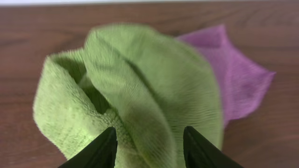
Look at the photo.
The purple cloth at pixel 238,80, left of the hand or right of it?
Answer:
Right
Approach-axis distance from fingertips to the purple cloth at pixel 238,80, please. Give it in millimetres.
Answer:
108 mm
